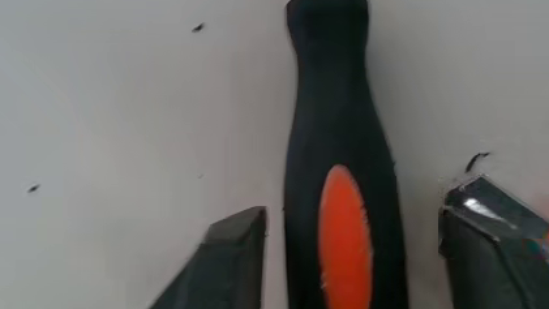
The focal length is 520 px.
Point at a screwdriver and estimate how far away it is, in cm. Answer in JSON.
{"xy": [343, 226], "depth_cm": 9.7}
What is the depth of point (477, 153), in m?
0.112
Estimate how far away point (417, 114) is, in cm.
11.4
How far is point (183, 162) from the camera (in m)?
0.119
